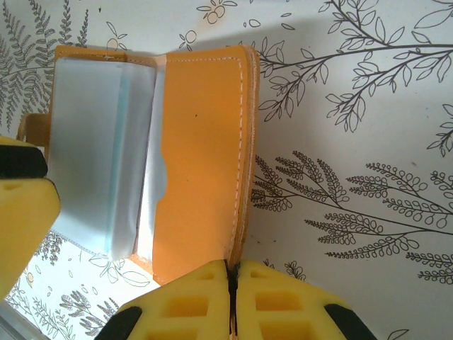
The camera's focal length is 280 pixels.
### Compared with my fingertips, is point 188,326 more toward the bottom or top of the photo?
Bottom.

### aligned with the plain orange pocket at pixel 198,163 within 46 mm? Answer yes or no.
Yes.

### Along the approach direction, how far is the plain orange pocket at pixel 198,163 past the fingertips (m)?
0.025 m.

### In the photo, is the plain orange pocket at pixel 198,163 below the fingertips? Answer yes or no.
No.

